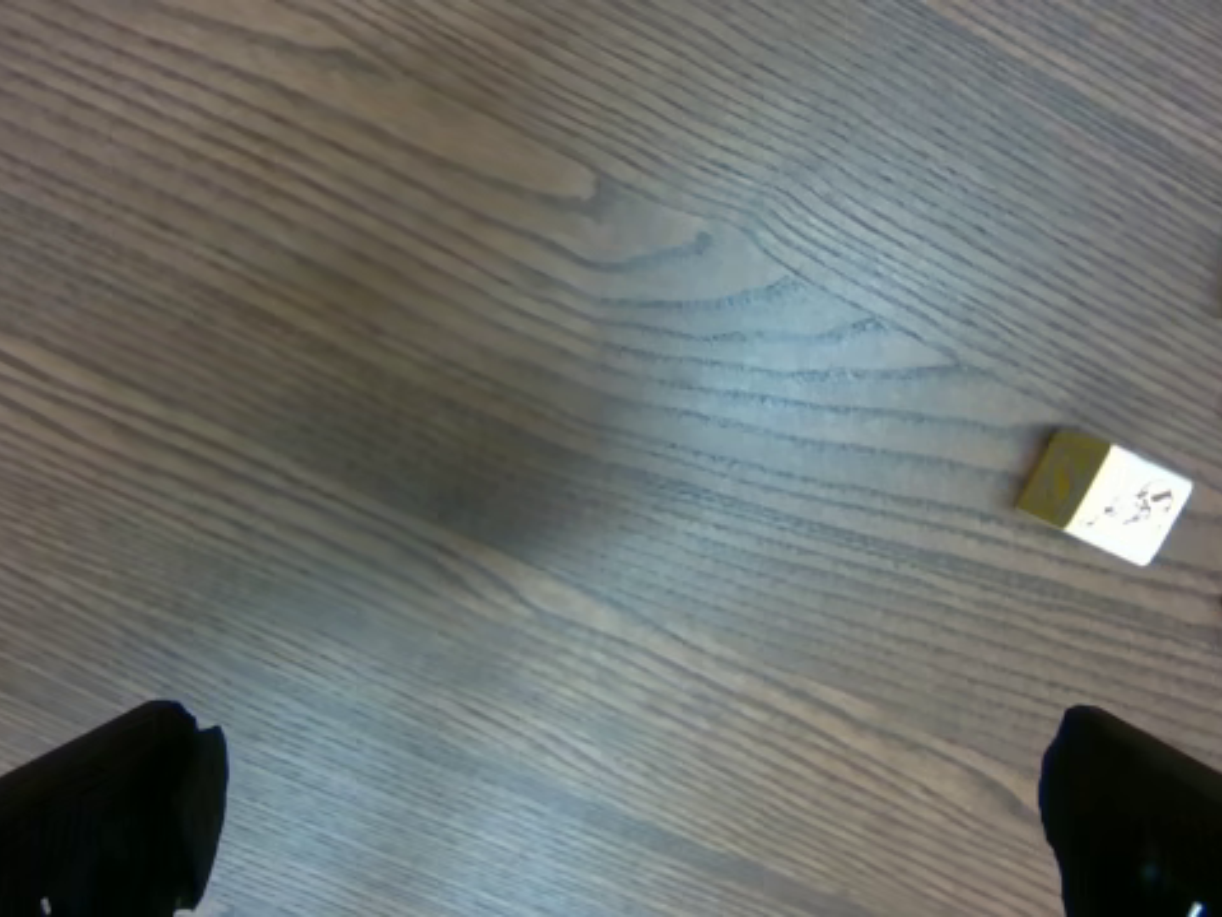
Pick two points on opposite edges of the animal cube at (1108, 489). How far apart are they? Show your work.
True span ~ 3.0 cm
Opposite edges: (1083, 540), (1127, 451)
Apparent span = sqrt((1127 - 1083)**2 + (540 - 451)**2) = 99 px
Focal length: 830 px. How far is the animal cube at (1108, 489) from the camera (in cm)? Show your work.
Depth = focal length * true span / apparent span = 830 * 3.0 / 99 = 25.2 cm
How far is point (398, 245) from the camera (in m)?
0.255
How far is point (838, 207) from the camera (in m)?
0.261
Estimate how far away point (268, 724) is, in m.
0.281
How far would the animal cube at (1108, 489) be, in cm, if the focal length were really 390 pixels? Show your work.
Depth = focal length * true span / apparent span = 390 * 3.0 / 99 = 11.8 cm
